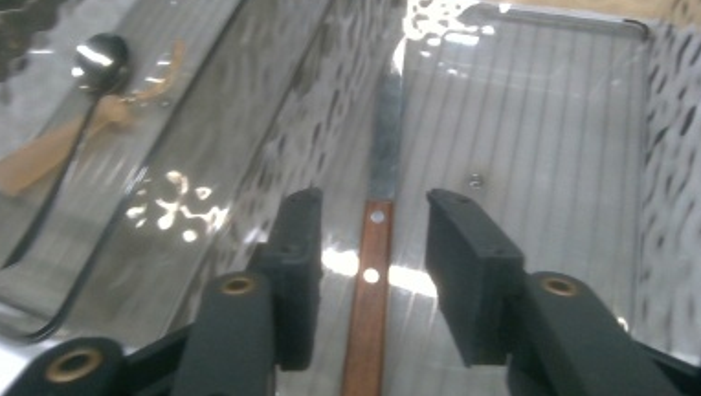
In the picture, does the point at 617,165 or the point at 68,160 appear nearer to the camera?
the point at 617,165

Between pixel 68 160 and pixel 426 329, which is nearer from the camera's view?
pixel 426 329

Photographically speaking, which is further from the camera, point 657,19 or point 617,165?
point 657,19

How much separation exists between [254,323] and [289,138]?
0.325 ft

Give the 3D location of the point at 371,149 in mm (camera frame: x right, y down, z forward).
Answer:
(11, -26, 214)

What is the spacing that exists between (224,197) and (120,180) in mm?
79

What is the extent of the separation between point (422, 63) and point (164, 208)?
16.5cm

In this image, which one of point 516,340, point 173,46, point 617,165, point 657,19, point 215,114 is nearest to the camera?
point 516,340

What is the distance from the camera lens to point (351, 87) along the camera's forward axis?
0.210 metres

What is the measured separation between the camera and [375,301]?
0.178m

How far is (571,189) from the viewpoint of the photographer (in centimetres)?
19.3

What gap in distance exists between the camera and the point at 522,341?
0.068 metres

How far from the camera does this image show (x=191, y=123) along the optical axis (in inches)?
5.91

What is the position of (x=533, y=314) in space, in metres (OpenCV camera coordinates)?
(0.029, 0.019, 0.065)

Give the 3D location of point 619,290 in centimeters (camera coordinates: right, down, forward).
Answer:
(11.4, 3.9, 17.2)

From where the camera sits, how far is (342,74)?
0.625ft

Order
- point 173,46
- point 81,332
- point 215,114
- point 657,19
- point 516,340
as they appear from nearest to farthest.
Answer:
point 516,340
point 81,332
point 215,114
point 657,19
point 173,46

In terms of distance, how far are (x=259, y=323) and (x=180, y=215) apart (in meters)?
0.111

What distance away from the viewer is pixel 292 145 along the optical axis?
6.12 inches

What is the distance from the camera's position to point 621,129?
20.4cm

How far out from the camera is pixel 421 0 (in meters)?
0.254

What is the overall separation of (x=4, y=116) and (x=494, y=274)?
0.275m

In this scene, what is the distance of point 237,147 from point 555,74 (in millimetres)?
176
